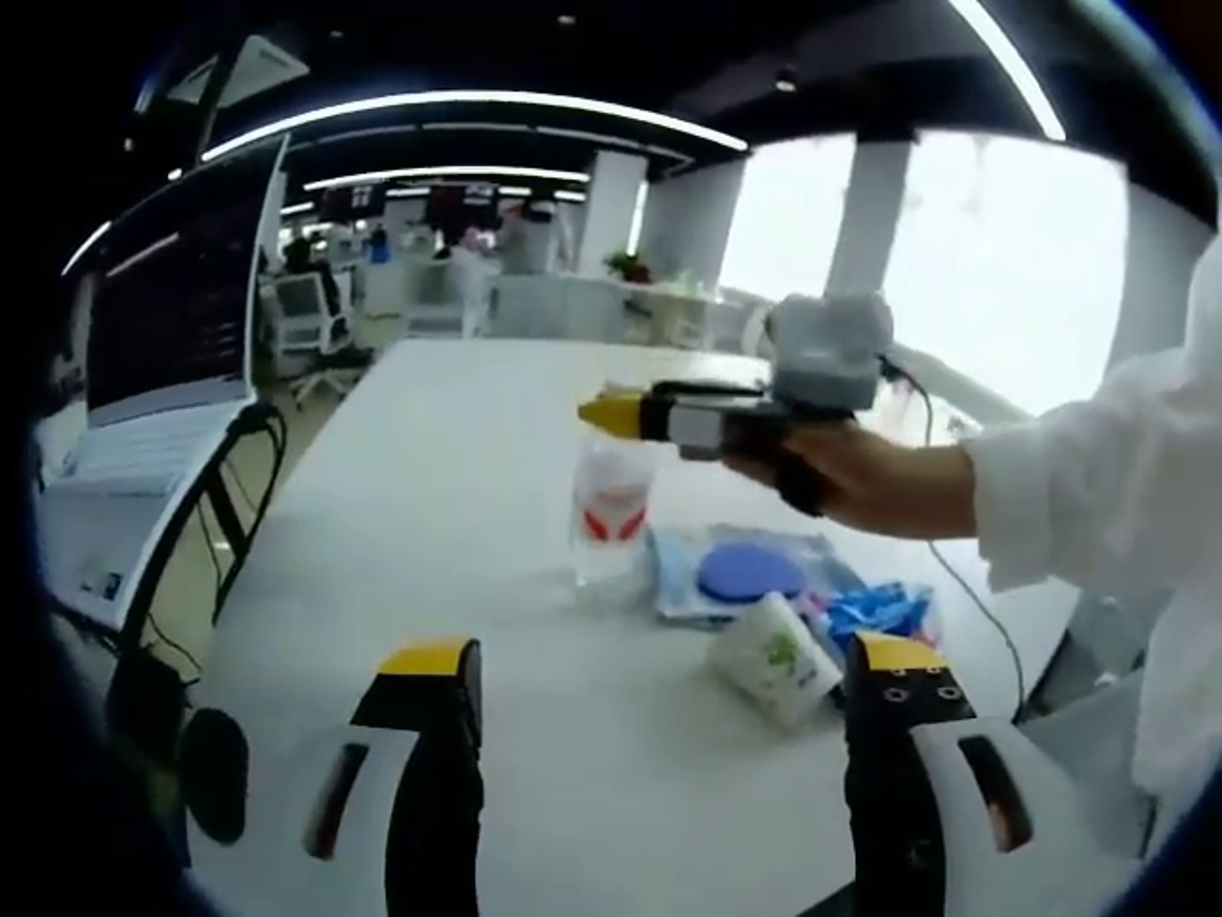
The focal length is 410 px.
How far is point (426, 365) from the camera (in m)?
0.750
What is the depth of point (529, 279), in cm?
126.3
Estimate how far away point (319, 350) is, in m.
1.924
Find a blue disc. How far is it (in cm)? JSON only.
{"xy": [739, 572], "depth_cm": 37.1}
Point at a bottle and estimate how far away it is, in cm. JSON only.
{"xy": [617, 469], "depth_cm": 26.9}
